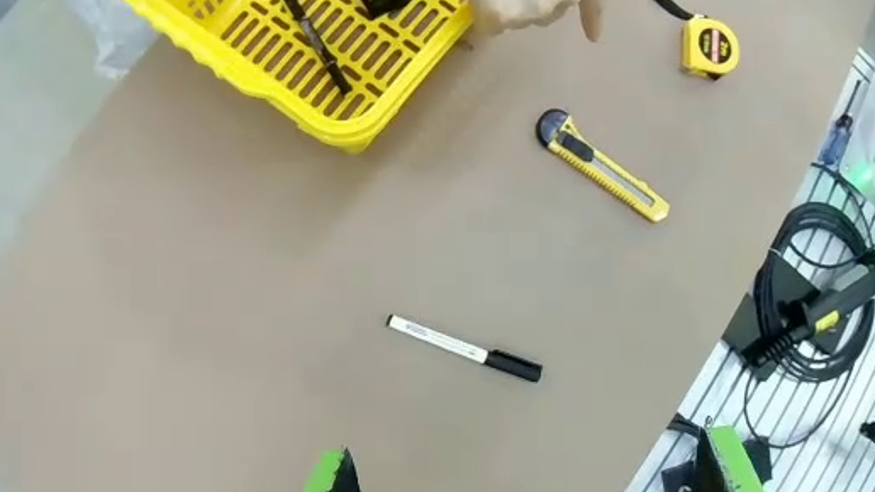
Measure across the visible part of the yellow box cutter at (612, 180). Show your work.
Real span ≈ 14.3 cm
Endpoints: (541, 117), (658, 221)
Apparent span = √((658 - 541)² + (221 - 117)²) = 157 px
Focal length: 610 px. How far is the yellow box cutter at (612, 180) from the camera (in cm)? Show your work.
Distance = focal length × real span / apparent span = 610 × 14.3 / 157 = 55.6 cm
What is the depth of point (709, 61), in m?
0.557
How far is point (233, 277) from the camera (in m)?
0.489
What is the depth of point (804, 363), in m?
0.713
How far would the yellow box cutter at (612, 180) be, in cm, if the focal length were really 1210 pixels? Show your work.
Distance = focal length × real span / apparent span = 1210 × 14.3 / 157 = 110.2 cm
